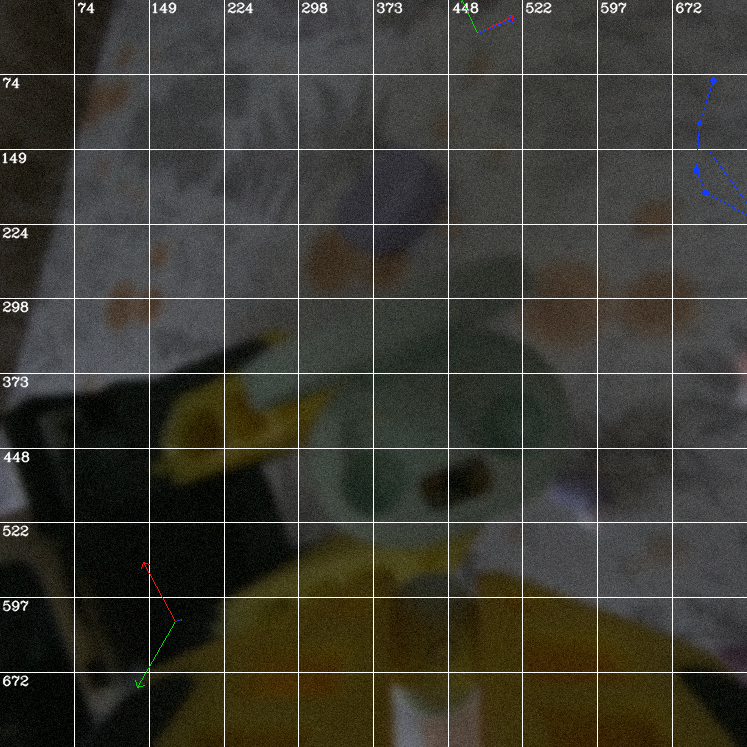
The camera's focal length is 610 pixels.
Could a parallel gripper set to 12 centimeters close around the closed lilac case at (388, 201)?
yes

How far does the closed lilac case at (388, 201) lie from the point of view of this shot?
approximately 30.7 centimeters

